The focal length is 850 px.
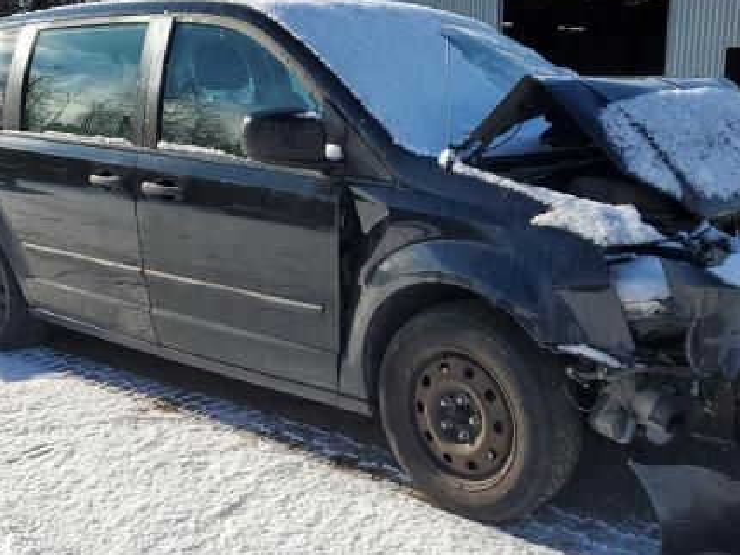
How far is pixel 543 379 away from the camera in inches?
109

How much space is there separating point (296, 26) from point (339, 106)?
1.57 feet

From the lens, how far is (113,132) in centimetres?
409

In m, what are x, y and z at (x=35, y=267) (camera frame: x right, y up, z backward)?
(-1.80, 0.05, -4.70)

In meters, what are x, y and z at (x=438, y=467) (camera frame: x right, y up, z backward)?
(0.25, -0.70, -3.11)

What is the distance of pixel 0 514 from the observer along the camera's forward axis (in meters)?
3.14

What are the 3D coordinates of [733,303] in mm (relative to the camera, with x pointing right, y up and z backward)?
(1049, -74, -2400)

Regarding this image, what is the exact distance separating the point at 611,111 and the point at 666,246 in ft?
1.99

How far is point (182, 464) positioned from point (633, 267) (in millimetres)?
2024

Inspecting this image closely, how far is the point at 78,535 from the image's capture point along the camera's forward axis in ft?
9.79

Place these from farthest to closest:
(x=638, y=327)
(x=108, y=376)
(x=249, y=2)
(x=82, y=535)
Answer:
(x=108, y=376)
(x=249, y=2)
(x=82, y=535)
(x=638, y=327)

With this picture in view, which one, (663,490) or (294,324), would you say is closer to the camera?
(663,490)

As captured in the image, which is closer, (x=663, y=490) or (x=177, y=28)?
(x=663, y=490)

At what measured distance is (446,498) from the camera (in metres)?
3.09

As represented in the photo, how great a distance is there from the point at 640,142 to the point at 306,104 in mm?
1274

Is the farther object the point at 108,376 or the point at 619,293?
the point at 108,376

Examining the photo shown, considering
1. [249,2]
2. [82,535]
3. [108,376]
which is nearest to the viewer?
[82,535]

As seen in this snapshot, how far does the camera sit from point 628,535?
2.90 meters

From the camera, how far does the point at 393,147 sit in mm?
3120

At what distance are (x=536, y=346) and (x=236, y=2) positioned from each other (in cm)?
201

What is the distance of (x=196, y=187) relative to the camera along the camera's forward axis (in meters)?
3.67

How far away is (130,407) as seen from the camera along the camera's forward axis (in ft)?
13.7

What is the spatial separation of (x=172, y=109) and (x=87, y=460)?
5.08 feet
